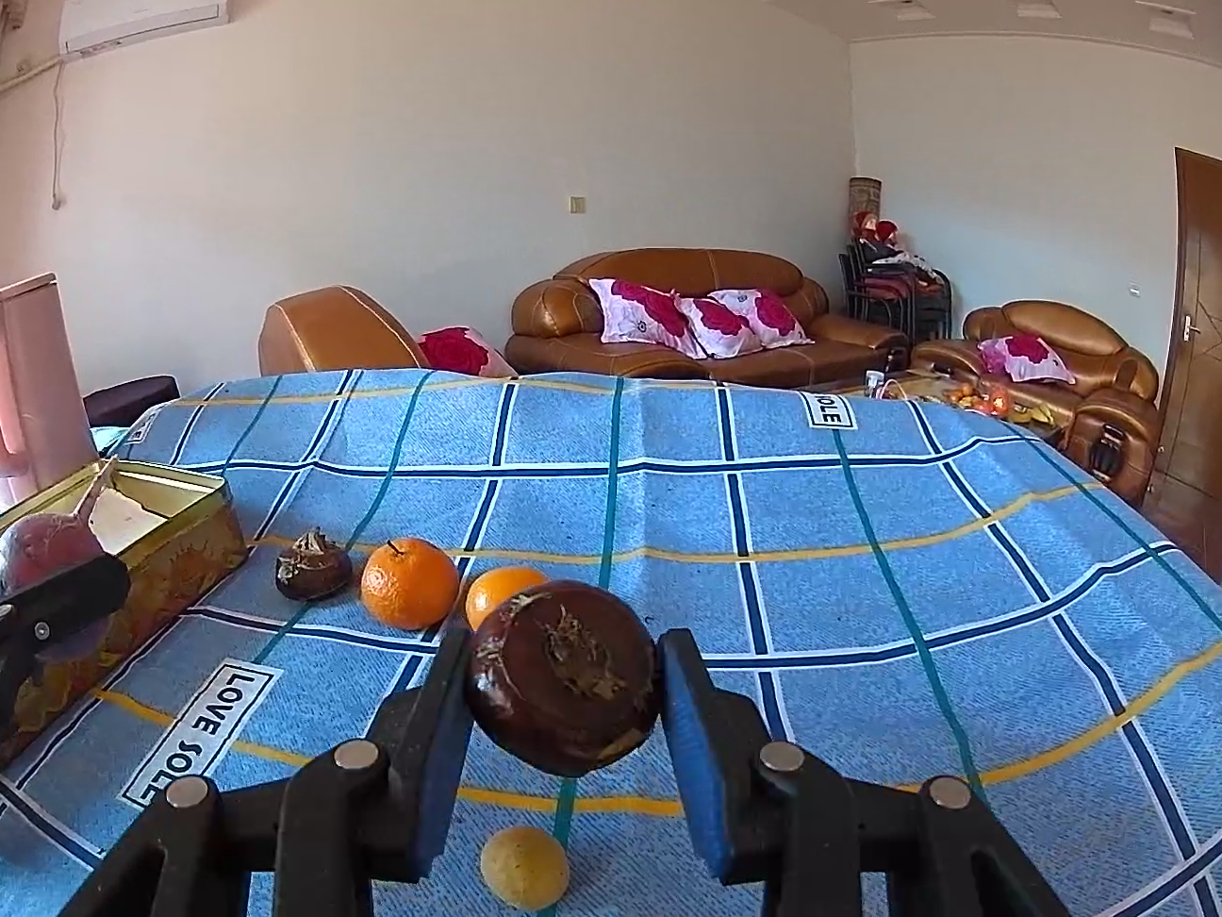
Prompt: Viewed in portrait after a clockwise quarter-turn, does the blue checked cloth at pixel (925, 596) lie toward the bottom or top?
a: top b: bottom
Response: b

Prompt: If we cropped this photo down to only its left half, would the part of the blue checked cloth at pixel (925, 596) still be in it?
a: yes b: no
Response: b

